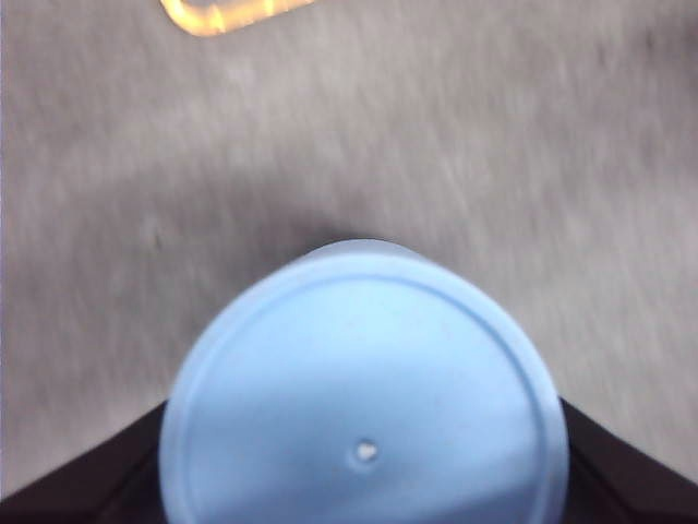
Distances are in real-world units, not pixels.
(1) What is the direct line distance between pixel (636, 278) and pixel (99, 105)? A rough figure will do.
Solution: It comes to 0.22 metres.
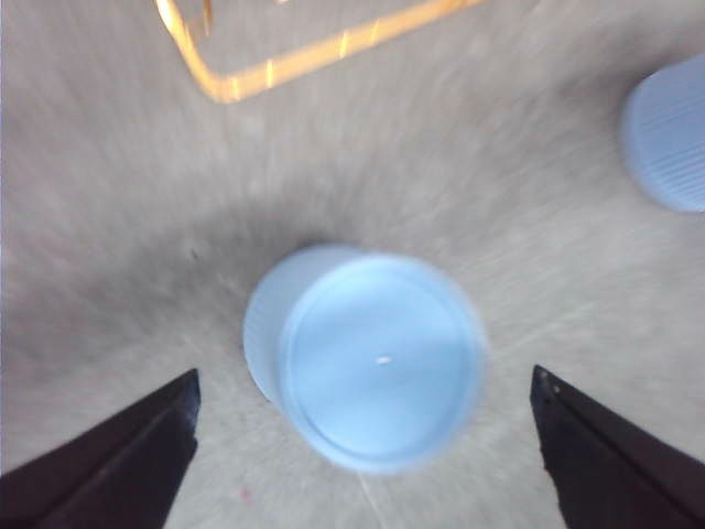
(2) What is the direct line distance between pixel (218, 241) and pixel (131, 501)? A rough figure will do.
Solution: It comes to 0.16 metres.
